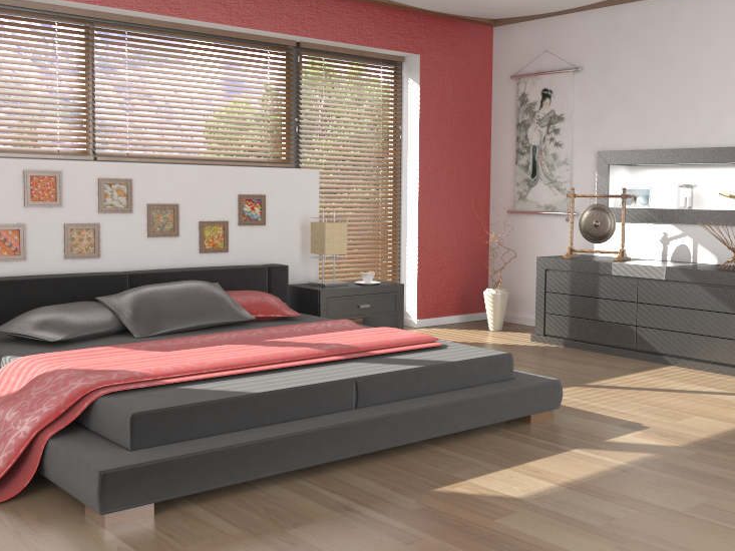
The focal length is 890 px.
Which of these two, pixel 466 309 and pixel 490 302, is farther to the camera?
pixel 466 309

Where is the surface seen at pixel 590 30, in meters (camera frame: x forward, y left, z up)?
(6.45, -1.64, 1.81)

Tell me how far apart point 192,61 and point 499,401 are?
3287 millimetres

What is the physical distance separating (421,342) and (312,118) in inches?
106

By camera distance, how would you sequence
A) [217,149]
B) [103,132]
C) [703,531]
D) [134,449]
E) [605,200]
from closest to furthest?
1. [703,531]
2. [134,449]
3. [103,132]
4. [217,149]
5. [605,200]

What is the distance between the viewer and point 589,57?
6474 mm

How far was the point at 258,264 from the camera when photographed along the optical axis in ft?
18.9

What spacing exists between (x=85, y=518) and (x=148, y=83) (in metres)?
3.40

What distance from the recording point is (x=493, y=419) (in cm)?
382

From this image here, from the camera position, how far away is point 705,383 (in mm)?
4892

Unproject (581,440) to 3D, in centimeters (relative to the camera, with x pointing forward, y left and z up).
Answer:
(375, -91, -70)

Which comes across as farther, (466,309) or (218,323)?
(466,309)

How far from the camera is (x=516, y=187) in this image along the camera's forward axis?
23.2ft

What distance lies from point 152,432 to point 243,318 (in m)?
1.90

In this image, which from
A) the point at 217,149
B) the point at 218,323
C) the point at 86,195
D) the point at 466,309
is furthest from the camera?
the point at 466,309

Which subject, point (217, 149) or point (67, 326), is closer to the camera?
point (67, 326)

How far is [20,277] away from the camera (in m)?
4.82

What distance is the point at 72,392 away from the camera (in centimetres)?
323

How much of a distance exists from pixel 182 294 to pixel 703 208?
3609mm

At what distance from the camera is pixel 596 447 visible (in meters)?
3.64

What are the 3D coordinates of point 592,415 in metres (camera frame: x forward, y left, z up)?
(4.18, -1.07, -0.66)

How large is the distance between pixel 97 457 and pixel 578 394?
2.61 m

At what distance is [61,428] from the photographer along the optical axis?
312cm
